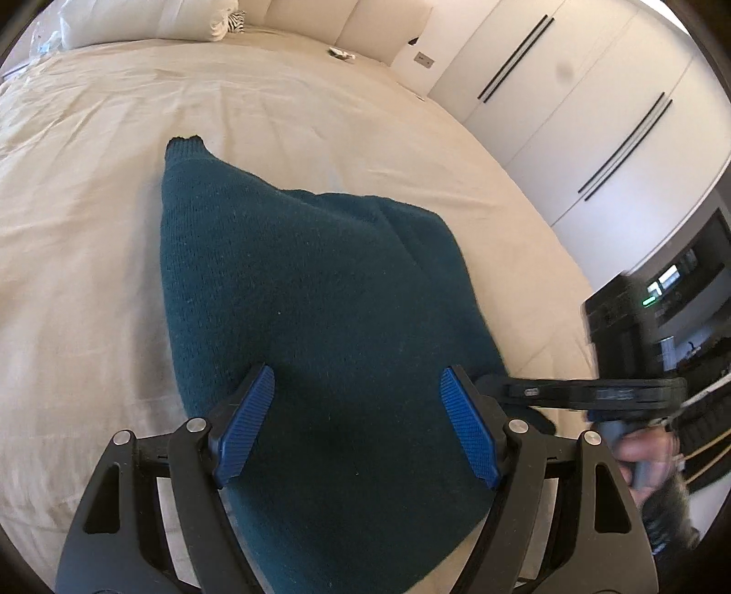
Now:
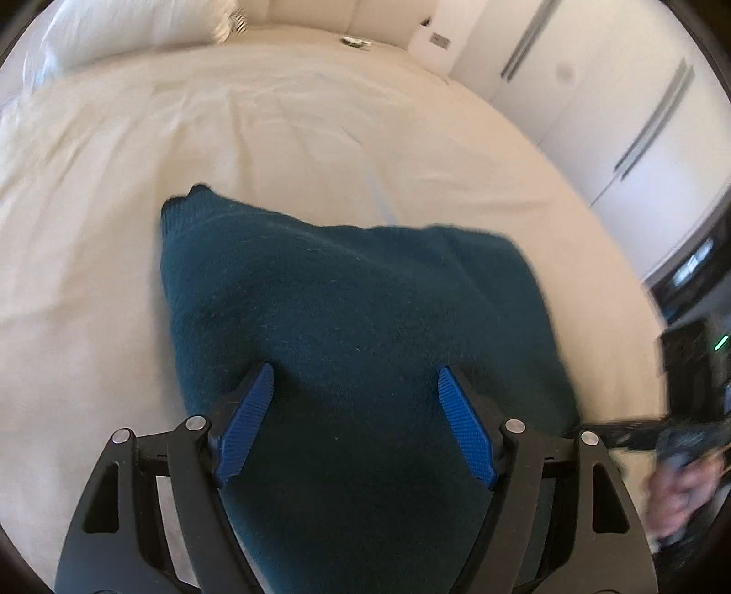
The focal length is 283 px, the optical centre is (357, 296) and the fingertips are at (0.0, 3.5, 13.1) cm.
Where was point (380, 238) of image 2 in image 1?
[326, 200]
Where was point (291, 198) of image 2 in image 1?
[266, 172]
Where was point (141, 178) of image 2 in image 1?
[145, 143]
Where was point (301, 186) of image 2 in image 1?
[274, 164]
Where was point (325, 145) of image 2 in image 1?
[296, 139]
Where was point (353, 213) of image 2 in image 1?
[312, 187]
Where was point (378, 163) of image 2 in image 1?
[339, 157]
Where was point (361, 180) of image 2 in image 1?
[322, 167]
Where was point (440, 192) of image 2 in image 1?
[388, 183]
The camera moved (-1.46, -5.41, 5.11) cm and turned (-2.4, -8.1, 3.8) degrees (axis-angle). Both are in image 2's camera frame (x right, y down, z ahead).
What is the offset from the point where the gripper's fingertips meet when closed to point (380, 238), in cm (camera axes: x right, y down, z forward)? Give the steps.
Match in image 1: (326, 200)
Lens distortion: too large to triangulate
Depth by eye: about 17.1 cm
Right of the camera = (x - centre x) * depth / focal length = (380 - 357) * 17.1 / 283 = 1.4 cm
Down from the camera = (y - centre y) * depth / focal length = (238 - 296) * 17.1 / 283 = -3.5 cm
From the fingertips = (right, down, depth) - fingertips = (1.4, -3.5, 17.1) - (0.0, 3.5, 13.1) = (1.4, -7.0, 4.0) cm
Would closing now pinch that exact spot? no
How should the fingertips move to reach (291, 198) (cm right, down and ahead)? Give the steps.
Match in image 1: (266, 172)
Lens distortion: too large to triangulate
Depth by eye: about 21.9 cm
Right of the camera: about -5.4 cm
Down from the camera: about -8.0 cm
From the fingertips = (right, down, depth) - fingertips = (-5.4, -8.0, 21.9) - (0.0, 3.5, 13.1) = (-5.4, -11.5, 8.8) cm
Would closing now pinch that exact spot? no
